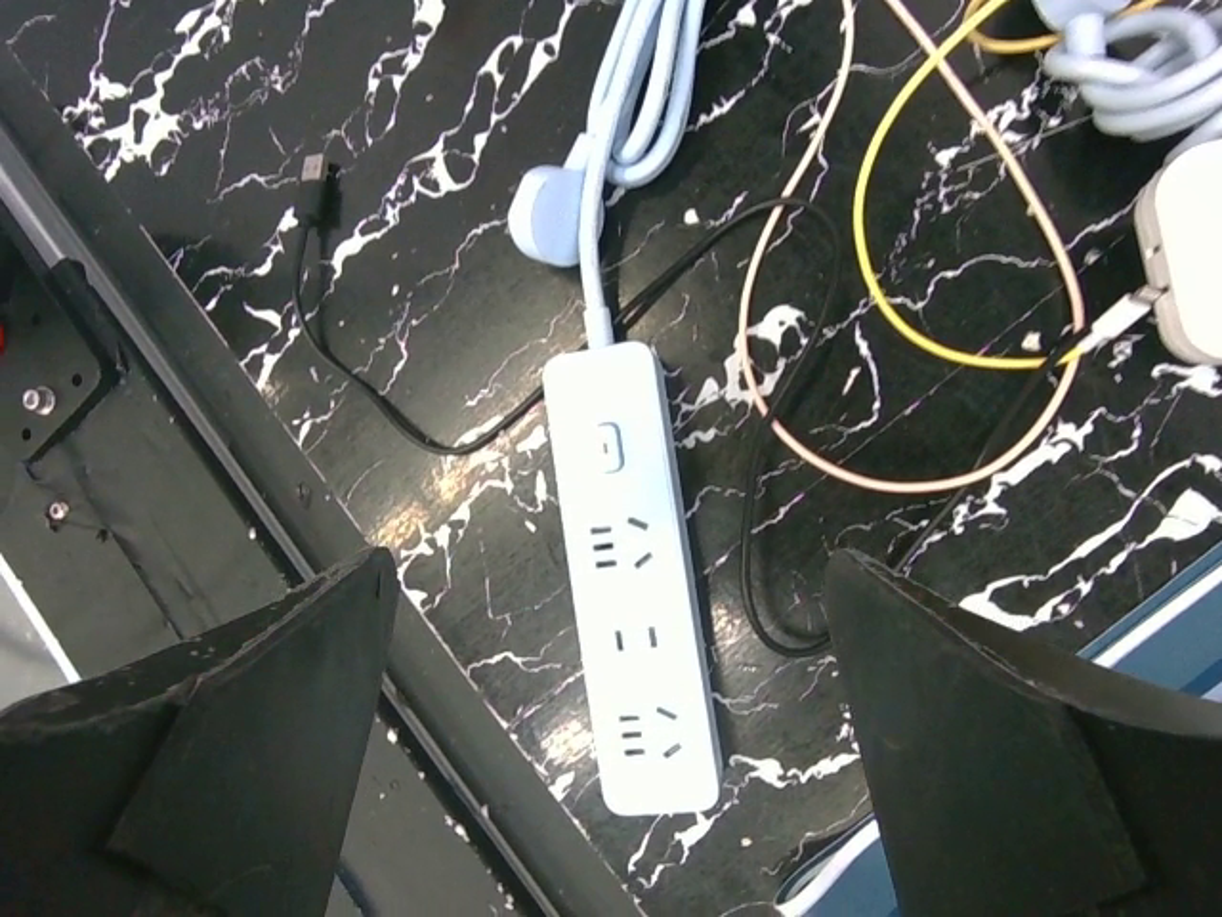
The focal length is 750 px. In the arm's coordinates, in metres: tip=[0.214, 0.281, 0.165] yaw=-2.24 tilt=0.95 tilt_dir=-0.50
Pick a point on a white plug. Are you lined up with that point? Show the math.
White plug: pixel (1177, 218)
Where the gripper would land if it went straight down: (705, 538)
Error right in the image ≈ 0.148 m
Error up in the image ≈ 0.095 m
Image right, in the arm's axes = (cos(yaw), sin(yaw)) = (cos(-2.24), sin(-2.24)) = (-0.620, -0.784)
Image up, in the arm's axes = (-sin(yaw), cos(yaw)) = (0.784, -0.620)
Move = error right × image right + error up × image up = 0.148 × (-0.620, -0.784) + 0.095 × (0.784, -0.620) = (-0.017, -0.175) m
Goal = tip + move = (0.214, 0.281) + (-0.017, -0.175) = (0.197, 0.106) m
Length of the move = √((-0.017)² + (-0.175)²) = 0.176 m
Lined up (within 0.02 m)? 0.176 ≥ 0.02, so no
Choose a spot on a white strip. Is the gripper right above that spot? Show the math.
White strip: pixel (6, 572)
Where the gripper would land if it went straight down: (705, 538)
Error right in the image ≈ -0.352 m
Error up in the image ≈ -0.017 m
Image right, in the arm's axes = (cos(yaw), sin(yaw)) = (cos(-2.24), sin(-2.24)) = (-0.620, -0.784)
Image up, in the arm's axes = (-sin(yaw), cos(yaw)) = (0.784, -0.620)
Move = error right × image right + error up × image up = -0.352 × (-0.620, -0.784) + (-0.017) × (0.784, -0.620) = (0.205, 0.287) m
Goal = tip + move = (0.214, 0.281) + (0.205, 0.287) = (0.419, 0.568) m
Length of the move = √(0.205² + 0.287²) = 0.353 m
Lined up (within 0.02 m)? 0.353 ≥ 0.02, so no
